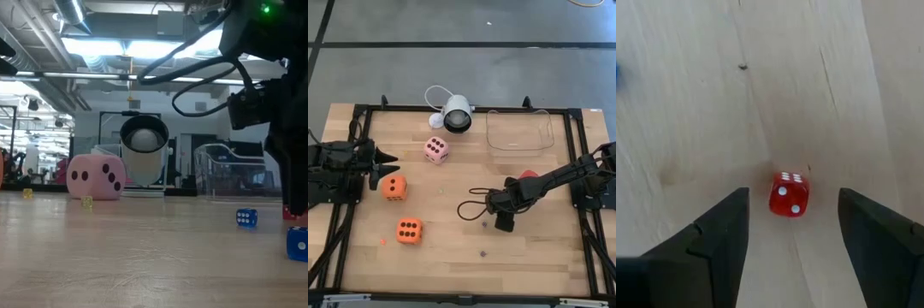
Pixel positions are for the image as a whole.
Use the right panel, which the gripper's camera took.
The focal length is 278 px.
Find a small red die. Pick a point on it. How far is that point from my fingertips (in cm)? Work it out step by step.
Where the fingertips would meet: pixel (797, 202), depth ~ 10.9 cm
Small red die: pixel (790, 194), depth ~ 10.3 cm
Ahead = object depth - fingertip depth = 10.3 - 10.9 = -0.6 cm
Right of the fingertips ~ -0.3 cm
Down from the fingertips ~ -0.4 cm
Straight-line distance = sqrt(ahead**2 + right**2 + down**2) = sqrt((-0.6)**2 + (-0.3)**2 + (-0.4)**2) = 0.8 cm
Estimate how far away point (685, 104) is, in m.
0.10
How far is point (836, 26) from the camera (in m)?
0.10
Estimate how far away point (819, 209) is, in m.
0.11
